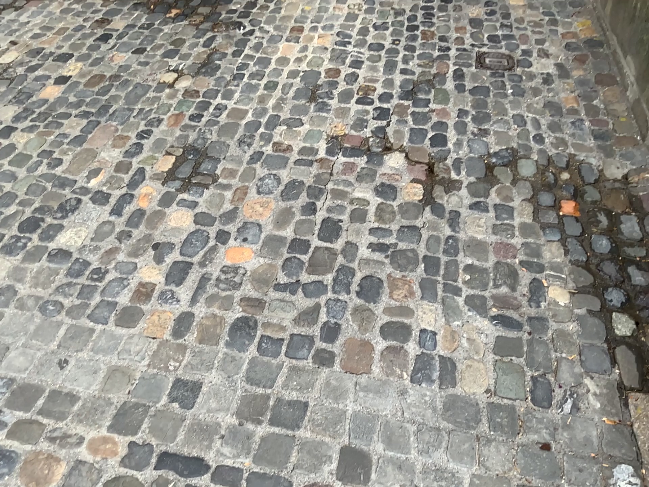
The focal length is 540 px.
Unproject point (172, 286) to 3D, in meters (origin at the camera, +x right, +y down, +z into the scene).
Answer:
(-0.50, 0.15, 1.86)

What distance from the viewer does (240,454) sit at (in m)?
1.45

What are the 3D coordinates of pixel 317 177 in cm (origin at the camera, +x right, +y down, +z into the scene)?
(-1, -28, 225)

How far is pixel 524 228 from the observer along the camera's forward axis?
2.04 metres

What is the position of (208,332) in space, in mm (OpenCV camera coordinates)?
(-356, 283, 1729)

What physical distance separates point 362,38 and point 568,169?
4.73 ft

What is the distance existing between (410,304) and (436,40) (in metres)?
1.89

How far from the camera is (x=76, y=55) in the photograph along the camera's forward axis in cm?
303

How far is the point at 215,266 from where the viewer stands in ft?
6.29

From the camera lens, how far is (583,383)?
5.18 ft

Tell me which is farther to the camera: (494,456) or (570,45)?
(570,45)

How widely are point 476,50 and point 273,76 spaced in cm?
113

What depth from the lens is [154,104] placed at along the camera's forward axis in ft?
8.76

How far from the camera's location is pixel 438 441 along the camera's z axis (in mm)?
1472

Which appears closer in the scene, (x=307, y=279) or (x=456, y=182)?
(x=307, y=279)

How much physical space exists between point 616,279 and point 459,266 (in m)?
0.53

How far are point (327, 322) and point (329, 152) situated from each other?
2.98ft

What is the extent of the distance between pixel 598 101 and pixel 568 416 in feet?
5.50

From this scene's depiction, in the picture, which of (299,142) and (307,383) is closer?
(307,383)

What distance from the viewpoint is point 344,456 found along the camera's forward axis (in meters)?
1.44

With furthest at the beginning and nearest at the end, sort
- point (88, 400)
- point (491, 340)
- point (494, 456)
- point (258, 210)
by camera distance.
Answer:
point (258, 210) → point (491, 340) → point (88, 400) → point (494, 456)

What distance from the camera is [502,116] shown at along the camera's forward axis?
8.36 ft

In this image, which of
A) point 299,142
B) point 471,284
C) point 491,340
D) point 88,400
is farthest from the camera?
point 299,142
